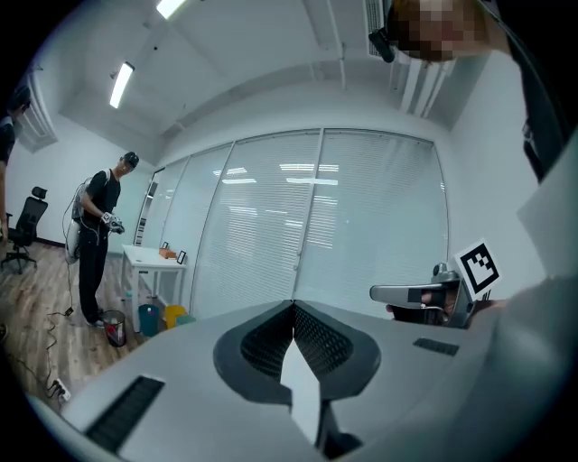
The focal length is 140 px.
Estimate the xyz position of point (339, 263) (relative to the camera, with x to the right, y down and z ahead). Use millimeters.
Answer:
(328, 207, 888)

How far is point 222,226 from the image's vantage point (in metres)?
1.244

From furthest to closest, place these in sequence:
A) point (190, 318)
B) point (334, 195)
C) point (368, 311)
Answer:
1. point (190, 318)
2. point (334, 195)
3. point (368, 311)

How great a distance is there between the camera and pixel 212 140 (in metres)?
1.653

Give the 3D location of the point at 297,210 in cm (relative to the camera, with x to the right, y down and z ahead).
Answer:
(5.1, -17.1, 103.8)

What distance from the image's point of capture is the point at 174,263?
1.242 metres

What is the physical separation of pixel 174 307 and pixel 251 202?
1.447 metres

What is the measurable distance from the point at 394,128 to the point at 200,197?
2.184 metres

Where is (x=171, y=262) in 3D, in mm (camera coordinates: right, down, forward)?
(-1367, 336, 1246)

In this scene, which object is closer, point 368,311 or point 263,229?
point 368,311

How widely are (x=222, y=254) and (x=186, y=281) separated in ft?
2.204

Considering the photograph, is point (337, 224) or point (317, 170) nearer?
point (337, 224)

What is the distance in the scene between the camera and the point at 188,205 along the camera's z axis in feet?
4.966

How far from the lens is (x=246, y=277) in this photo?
107.0 centimetres

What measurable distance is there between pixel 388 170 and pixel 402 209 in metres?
0.336

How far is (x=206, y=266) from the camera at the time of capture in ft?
4.029

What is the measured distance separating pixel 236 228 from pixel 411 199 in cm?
144.9

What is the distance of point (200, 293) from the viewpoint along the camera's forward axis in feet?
3.934

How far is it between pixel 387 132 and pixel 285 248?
4.456ft

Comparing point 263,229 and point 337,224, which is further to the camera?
point 263,229

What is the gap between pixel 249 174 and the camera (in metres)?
1.265

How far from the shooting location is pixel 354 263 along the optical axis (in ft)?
2.814

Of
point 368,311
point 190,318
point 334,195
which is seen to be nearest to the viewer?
point 368,311
